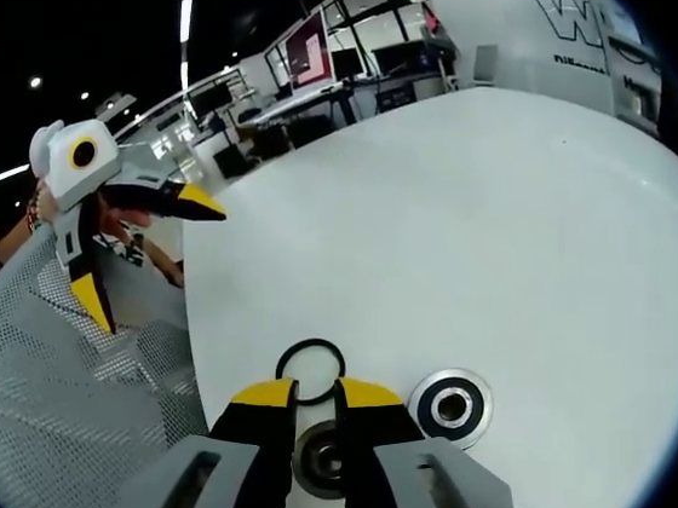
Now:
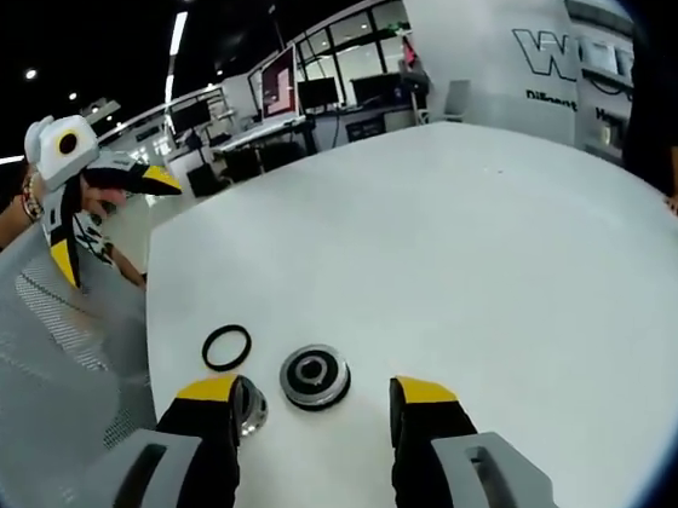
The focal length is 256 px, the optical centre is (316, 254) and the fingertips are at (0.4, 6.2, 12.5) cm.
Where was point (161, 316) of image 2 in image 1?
[206, 322]
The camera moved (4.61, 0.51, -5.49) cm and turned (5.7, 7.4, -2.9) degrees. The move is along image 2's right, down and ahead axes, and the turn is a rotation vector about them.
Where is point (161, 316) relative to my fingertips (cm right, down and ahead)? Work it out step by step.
In image 1: (206, 322)
Lens distortion: too large to triangulate
Depth by eye ≈ 24.2 cm
Right of the camera ≈ -17.3 cm
Down from the camera ≈ 6.9 cm
Offset = (right, down, depth) - fingertips = (-17.3, 6.9, 24.2) - (0.4, 6.2, 12.5) = (-17.7, 0.7, 11.7) cm
Would closing now pinch that exact spot? no
